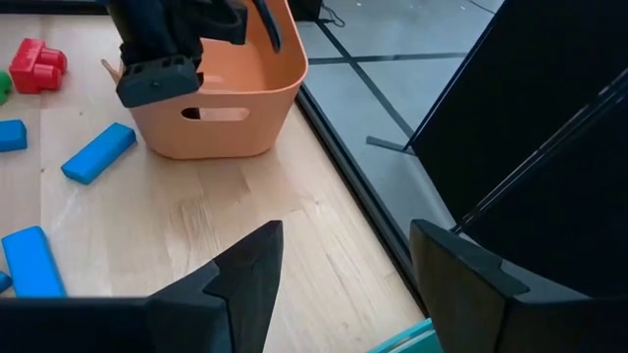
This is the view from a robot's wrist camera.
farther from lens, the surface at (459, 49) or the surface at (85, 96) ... surface at (459, 49)
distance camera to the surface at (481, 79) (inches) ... 50
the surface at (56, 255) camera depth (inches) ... 11
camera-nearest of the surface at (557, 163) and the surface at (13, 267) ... surface at (13, 267)
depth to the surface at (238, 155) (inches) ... 15
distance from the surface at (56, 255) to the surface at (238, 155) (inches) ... 7
